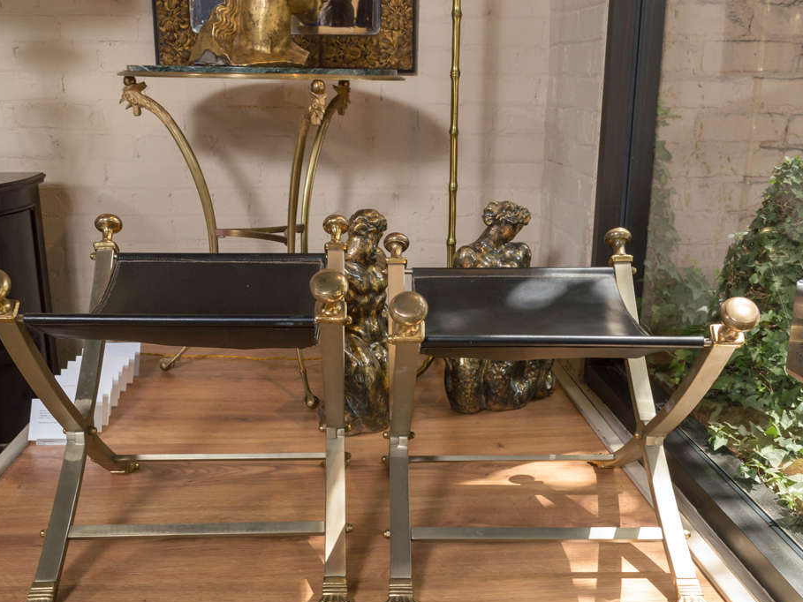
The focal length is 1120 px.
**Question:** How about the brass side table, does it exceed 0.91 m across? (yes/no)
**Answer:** No.

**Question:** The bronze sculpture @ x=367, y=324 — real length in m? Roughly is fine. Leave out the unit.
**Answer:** 0.4

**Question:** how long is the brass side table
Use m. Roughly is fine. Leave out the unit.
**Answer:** 0.8

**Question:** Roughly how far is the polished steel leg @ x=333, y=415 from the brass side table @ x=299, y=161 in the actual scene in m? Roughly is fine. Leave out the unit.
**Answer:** 0.9

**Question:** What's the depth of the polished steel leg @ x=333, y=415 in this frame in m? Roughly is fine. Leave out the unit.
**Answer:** 1.8

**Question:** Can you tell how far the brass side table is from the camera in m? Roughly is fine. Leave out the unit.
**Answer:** 2.5

